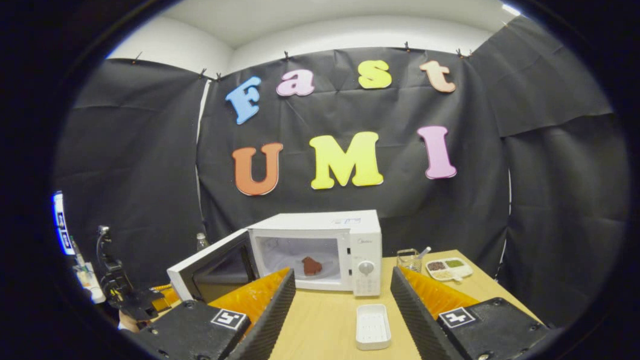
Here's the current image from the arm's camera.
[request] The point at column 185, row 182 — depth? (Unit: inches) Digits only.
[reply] 37.8
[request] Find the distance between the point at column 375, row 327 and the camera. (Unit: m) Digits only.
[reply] 0.306
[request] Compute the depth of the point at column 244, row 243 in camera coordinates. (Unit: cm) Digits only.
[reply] 54.5
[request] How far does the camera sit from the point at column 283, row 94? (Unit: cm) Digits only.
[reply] 107.6
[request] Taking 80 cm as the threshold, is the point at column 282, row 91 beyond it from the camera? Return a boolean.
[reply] true
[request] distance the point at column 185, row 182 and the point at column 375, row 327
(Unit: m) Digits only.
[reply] 1.197
